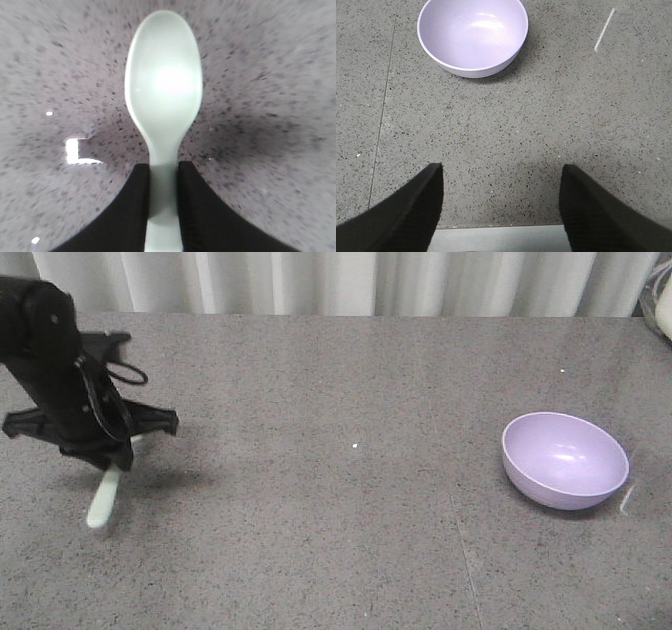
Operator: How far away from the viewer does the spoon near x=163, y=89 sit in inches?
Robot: 4.6
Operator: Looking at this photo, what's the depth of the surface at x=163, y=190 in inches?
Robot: 4.6
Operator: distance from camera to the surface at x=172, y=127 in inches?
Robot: 4.6
